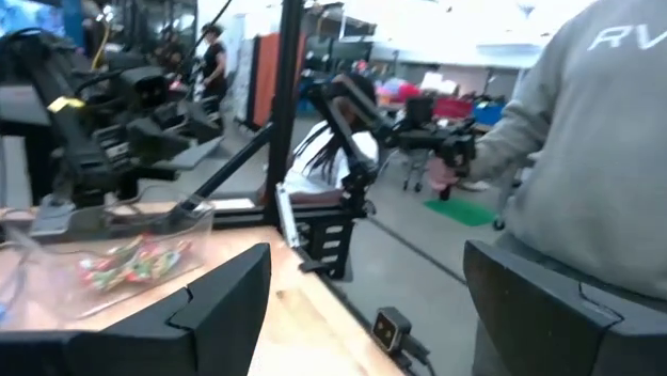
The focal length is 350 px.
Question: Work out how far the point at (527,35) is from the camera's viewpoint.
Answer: 481.7 centimeters.

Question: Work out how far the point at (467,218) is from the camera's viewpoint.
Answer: 358.5 centimeters.

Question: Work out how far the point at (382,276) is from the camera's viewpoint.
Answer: 227.2 centimeters.

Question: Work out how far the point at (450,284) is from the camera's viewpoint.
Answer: 229.3 centimeters.

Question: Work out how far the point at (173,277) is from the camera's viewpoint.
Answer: 55.7 centimeters.

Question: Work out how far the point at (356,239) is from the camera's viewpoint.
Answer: 275.5 centimeters.

